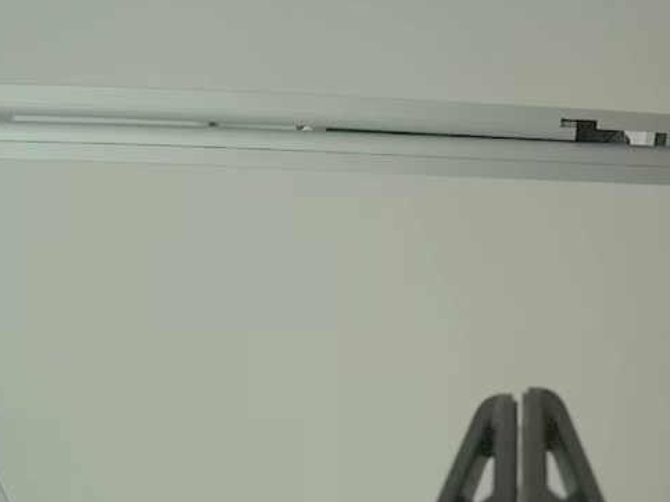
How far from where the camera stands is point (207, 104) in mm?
770

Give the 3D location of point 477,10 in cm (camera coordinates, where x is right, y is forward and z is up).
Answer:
(13.2, 65.4, 22.2)

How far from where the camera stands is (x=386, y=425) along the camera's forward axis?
844 mm

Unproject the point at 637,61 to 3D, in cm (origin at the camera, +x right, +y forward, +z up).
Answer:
(27.9, 62.3, 18.1)

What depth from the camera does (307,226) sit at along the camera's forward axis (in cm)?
78.0

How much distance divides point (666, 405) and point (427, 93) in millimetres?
442

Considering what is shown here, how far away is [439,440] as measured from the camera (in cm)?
83.0

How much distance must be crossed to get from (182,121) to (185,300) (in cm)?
19.8

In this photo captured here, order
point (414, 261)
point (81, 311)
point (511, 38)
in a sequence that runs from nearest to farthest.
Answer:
point (511, 38)
point (414, 261)
point (81, 311)

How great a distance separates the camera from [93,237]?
85.0 cm

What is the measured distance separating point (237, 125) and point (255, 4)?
120 mm

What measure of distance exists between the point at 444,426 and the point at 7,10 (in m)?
0.62

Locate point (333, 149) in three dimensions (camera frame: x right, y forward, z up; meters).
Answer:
(0.001, 0.742, 0.102)

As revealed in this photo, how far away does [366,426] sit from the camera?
2.800 feet

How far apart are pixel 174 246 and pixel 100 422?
0.905ft

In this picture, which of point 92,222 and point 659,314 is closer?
point 659,314

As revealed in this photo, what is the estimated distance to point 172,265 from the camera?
2.751ft

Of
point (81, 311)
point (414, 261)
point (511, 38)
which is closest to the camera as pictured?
point (511, 38)

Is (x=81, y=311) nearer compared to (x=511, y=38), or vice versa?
(x=511, y=38)

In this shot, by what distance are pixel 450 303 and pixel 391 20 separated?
0.29 m

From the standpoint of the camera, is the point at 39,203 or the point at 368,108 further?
the point at 39,203

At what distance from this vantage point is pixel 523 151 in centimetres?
69.1

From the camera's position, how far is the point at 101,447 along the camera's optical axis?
0.96 metres
